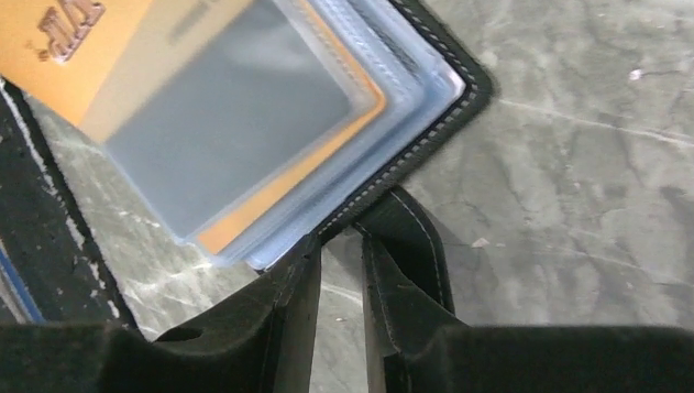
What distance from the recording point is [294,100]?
0.389 ft

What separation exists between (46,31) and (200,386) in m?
0.12

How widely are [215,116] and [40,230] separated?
0.14 m

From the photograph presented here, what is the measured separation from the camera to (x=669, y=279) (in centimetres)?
12.1

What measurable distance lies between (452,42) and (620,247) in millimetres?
69

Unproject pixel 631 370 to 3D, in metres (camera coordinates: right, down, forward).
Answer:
(0.019, 0.011, 0.031)

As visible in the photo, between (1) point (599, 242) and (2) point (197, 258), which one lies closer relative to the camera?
(1) point (599, 242)

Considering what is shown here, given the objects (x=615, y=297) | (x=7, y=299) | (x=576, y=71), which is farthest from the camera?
(x=7, y=299)

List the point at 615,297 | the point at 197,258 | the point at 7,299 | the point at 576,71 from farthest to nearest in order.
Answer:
the point at 7,299
the point at 197,258
the point at 615,297
the point at 576,71

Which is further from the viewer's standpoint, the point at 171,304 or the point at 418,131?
the point at 171,304

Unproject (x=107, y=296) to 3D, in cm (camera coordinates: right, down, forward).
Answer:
(-11.0, 4.6, 22.2)

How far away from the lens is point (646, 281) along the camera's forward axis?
0.12 m

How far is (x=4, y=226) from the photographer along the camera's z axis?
0.23 m

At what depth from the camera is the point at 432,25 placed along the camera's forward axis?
114mm

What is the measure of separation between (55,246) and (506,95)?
20.6 centimetres

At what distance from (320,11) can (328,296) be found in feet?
0.33

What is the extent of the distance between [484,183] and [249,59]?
70 mm

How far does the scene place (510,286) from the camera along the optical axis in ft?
0.46

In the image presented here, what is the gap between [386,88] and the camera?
4.31 inches

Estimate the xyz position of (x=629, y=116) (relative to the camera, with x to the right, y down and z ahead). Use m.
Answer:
(0.066, -0.019, 0.109)

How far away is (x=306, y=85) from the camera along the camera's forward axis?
11.5 cm

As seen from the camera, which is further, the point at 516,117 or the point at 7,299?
the point at 7,299

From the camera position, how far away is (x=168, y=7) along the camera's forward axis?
11.2 centimetres
